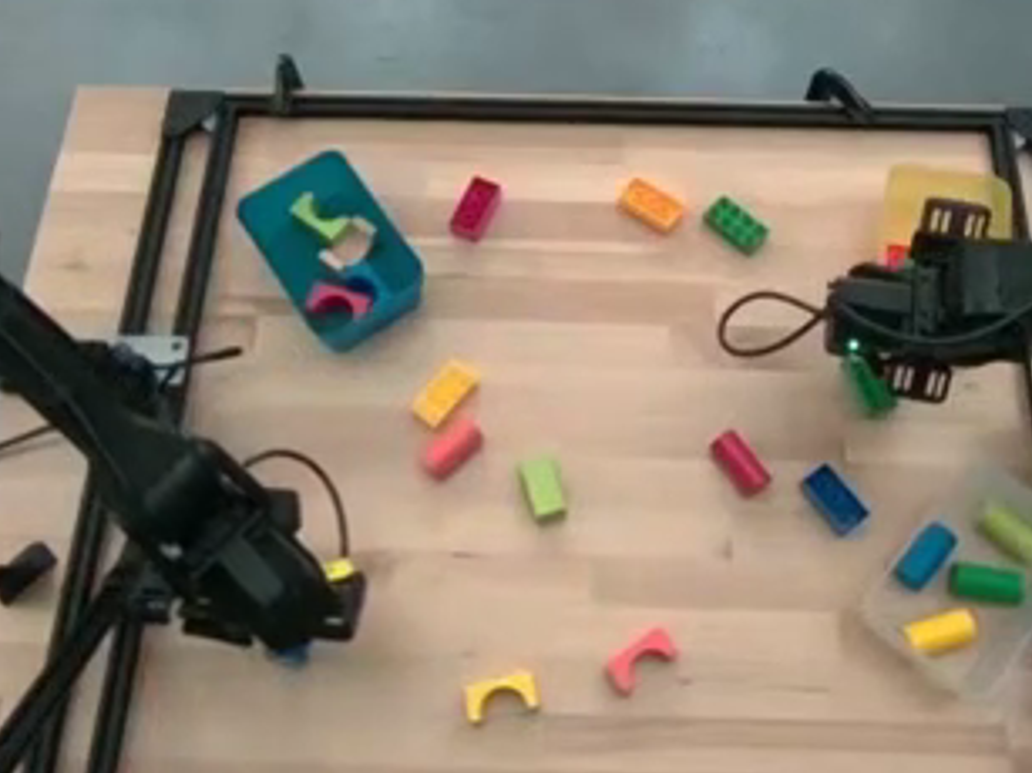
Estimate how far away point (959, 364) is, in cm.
83.6
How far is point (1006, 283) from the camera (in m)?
0.762
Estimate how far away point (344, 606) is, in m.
0.828
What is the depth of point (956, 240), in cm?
92.3
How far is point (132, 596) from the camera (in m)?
0.838
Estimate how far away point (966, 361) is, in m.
0.831
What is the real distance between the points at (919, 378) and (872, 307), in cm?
16.1
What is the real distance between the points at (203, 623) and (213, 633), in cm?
1.2
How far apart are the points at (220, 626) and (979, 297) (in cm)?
64.2
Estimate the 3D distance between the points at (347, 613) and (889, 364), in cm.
50.8
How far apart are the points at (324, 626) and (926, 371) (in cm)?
55.1
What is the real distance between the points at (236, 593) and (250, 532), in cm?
4.1
